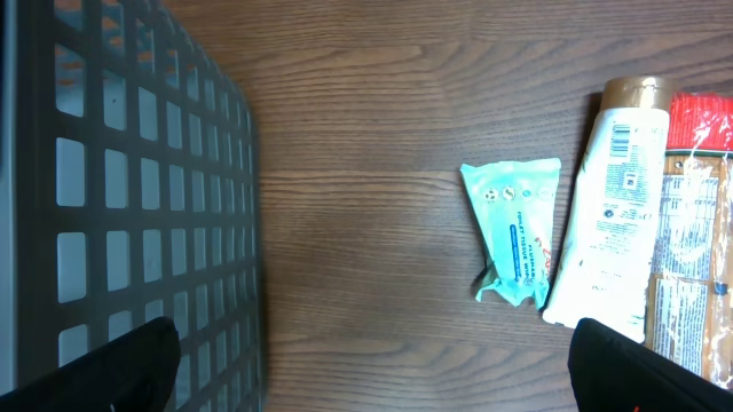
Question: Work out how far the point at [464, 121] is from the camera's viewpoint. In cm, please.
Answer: 35.1 centimetres

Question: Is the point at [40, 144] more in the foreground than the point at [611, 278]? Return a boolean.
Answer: True

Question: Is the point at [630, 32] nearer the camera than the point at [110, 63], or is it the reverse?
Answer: The point at [110, 63]

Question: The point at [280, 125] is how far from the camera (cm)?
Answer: 37.8 centimetres

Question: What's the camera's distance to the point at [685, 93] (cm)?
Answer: 32.3 centimetres

